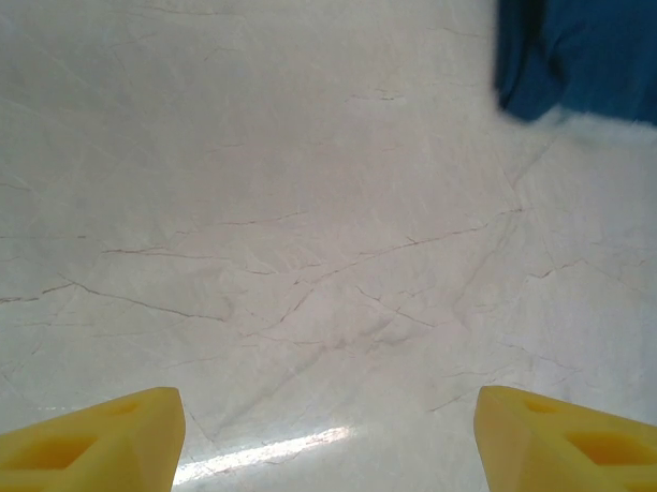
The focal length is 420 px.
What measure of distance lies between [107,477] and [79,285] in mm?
110

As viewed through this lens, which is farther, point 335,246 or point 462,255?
point 462,255

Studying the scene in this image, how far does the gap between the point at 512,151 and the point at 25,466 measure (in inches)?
11.38

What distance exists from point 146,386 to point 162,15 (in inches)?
5.87

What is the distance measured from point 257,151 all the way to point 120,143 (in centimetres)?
5.6

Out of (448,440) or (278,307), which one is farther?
(448,440)

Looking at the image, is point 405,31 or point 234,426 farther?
point 405,31

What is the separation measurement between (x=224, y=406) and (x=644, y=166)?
399 millimetres

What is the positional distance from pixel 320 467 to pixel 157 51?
0.201m

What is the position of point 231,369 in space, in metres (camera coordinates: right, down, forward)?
(-0.042, 0.054, 0.183)

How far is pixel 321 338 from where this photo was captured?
0.675 feet

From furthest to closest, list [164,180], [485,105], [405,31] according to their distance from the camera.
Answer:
[485,105]
[405,31]
[164,180]

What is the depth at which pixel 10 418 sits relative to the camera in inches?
5.66

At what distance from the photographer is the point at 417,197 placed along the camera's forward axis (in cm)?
23.6

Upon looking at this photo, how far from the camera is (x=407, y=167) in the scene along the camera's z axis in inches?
9.15

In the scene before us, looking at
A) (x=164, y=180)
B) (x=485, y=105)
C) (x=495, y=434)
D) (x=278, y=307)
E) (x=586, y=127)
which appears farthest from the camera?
(x=586, y=127)

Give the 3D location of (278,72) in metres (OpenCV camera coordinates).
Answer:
(-0.023, -0.080, 0.194)

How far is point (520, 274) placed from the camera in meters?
0.282

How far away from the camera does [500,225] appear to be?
272 mm

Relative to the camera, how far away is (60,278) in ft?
0.496

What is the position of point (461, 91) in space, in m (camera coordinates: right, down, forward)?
(0.080, -0.093, 0.253)

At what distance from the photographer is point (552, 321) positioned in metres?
0.302

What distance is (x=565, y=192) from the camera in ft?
1.013
